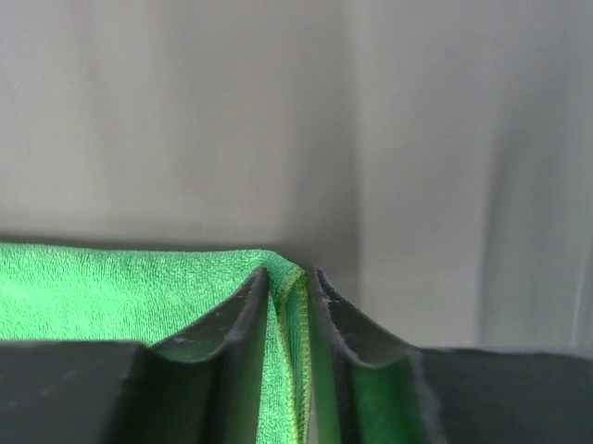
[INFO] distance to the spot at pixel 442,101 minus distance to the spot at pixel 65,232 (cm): -4.0
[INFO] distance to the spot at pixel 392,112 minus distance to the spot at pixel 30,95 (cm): -2.4
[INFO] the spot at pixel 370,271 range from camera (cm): 14.7
